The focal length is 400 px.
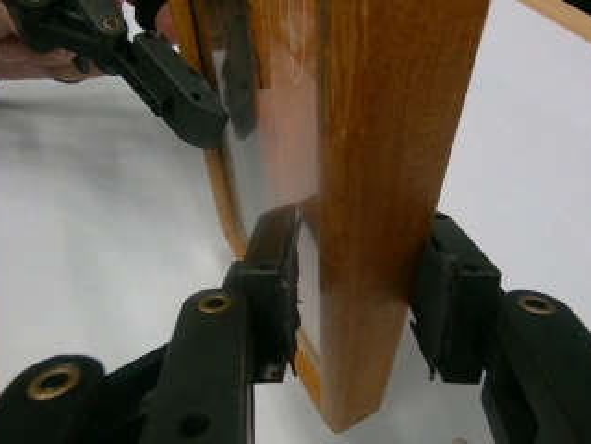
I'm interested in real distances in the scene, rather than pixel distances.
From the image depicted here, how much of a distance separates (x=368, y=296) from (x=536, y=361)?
0.035 metres

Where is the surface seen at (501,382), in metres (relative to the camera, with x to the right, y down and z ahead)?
(0.035, 0.027, 0.066)

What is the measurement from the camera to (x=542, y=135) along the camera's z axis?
0.927ft

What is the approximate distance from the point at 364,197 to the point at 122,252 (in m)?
0.198

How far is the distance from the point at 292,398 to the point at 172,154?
0.179m

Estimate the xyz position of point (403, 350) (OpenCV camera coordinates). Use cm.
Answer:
(5.2, 6.2, 19.2)

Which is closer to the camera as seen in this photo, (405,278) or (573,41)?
(405,278)

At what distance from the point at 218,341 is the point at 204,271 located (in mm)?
165

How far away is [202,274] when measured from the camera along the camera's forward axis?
0.220m

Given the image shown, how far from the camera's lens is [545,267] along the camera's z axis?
0.217m

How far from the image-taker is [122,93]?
32.2 cm

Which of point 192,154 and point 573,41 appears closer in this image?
point 192,154

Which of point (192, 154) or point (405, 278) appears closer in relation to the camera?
point (405, 278)

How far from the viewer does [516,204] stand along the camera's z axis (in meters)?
0.245

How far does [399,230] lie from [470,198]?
0.195 metres

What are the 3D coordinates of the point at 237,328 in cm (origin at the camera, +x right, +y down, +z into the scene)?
(-0.9, 1.7, 6.4)

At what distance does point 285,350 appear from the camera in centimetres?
7.7

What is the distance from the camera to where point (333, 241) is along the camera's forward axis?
0.075m

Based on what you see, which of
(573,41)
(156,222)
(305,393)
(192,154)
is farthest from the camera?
(573,41)

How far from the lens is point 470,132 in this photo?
28.6 centimetres

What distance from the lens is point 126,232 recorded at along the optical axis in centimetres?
23.9

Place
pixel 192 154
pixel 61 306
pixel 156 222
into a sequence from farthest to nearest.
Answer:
pixel 192 154 > pixel 156 222 > pixel 61 306
